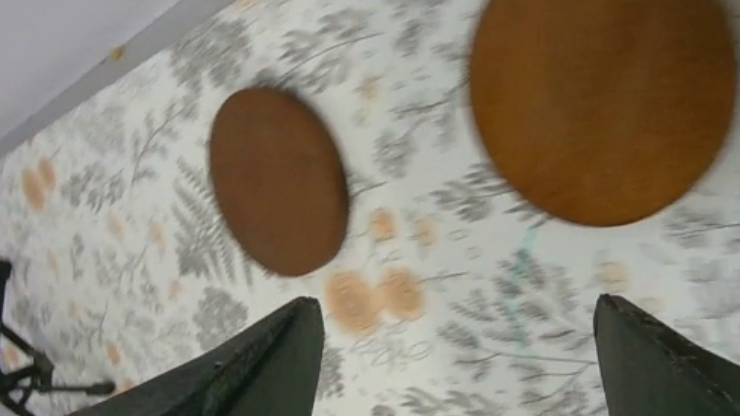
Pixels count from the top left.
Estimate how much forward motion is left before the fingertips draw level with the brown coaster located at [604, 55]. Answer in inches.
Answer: 4.7 inches.
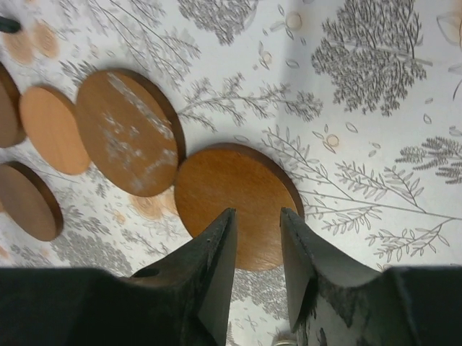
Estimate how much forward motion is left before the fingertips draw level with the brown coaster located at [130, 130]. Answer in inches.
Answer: 4.1 inches.
